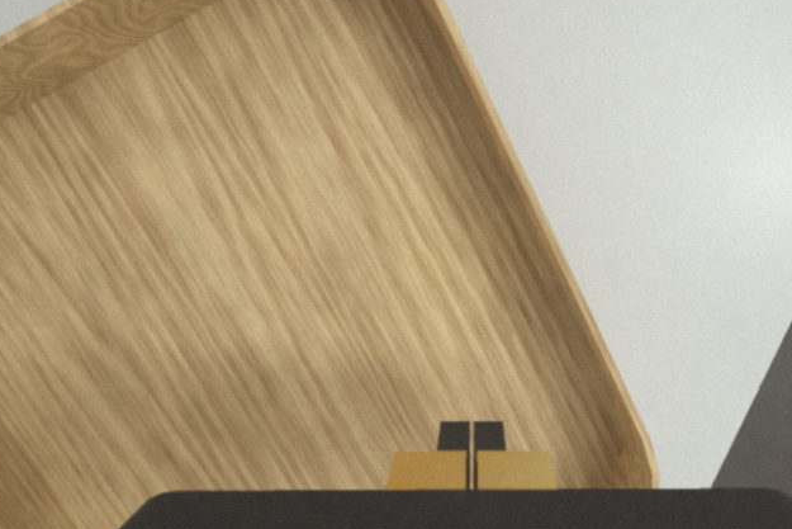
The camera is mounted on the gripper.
In gripper coordinates, the offset from the fingertips to the tray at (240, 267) is 10.5 cm to the left, 4.3 cm up and 8.6 cm forward.
Ignoring sideways offset, the point at (174, 174) is ahead of the fingertips along the gripper's axis by 8.7 cm.
Taken left-right from the claw, the point at (174, 174) is located 13.0 cm to the left.
The point at (735, 222) is positioned to the gripper's right.
To be aimed dead at the point at (15, 227), I should move in my camera view up.
